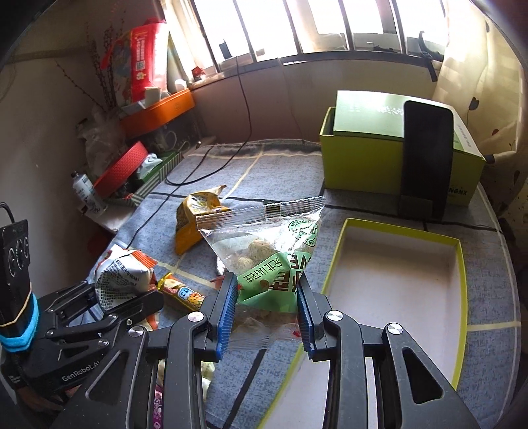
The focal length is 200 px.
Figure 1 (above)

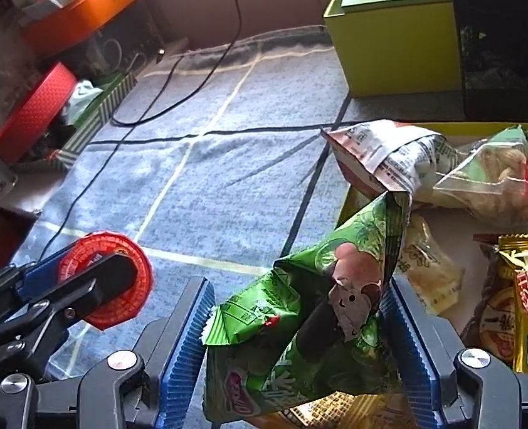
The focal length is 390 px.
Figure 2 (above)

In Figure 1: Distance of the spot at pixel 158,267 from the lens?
28.8 centimetres
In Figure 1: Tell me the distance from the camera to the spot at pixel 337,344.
6.1 centimetres
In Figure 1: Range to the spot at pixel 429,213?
21.6 centimetres
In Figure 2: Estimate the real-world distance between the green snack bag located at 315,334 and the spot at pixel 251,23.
70.2 centimetres
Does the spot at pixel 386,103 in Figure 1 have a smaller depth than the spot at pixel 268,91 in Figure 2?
yes
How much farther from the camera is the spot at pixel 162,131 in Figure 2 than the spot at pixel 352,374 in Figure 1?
45.8 centimetres
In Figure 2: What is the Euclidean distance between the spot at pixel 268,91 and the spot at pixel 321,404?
38.6 centimetres
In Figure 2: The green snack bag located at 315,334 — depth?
9.5 centimetres
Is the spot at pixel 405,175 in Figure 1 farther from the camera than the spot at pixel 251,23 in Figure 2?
no
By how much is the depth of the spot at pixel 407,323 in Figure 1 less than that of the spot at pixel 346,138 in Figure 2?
9.0 centimetres
